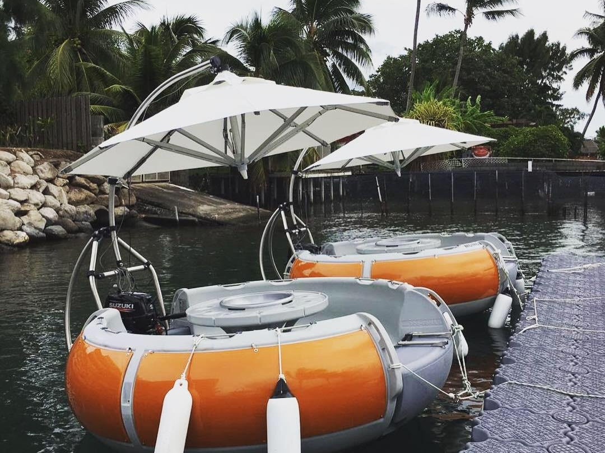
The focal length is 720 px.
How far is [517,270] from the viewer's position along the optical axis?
11.1m

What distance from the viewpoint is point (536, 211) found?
3191 cm

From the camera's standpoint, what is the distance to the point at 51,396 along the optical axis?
7.84m

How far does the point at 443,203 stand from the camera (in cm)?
3875

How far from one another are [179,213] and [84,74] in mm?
8930

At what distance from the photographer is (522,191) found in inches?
1257

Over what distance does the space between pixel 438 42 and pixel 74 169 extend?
53638 mm

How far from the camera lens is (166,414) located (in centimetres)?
473

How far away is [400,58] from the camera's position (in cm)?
5847

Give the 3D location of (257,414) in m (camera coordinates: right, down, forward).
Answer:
(-0.31, 1.31, 5.02)

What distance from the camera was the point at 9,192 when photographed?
894 inches

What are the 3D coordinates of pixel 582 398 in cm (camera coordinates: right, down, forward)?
(221, 136, 569)

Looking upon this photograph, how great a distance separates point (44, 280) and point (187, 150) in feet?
28.9

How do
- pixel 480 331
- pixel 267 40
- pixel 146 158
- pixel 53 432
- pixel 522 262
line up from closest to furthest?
pixel 53 432 < pixel 146 158 < pixel 480 331 < pixel 522 262 < pixel 267 40

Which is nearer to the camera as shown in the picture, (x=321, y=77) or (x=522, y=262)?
(x=522, y=262)

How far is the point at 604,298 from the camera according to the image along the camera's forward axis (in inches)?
373

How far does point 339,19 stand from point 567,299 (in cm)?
2862

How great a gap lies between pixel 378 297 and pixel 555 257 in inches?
284

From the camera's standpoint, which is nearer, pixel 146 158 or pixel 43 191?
pixel 146 158

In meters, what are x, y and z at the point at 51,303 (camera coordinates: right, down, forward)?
(-4.52, 1.39, 12.93)

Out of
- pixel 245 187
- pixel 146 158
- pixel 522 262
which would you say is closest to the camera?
pixel 146 158

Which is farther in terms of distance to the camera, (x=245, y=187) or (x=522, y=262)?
(x=245, y=187)

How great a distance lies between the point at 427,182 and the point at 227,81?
3241 centimetres
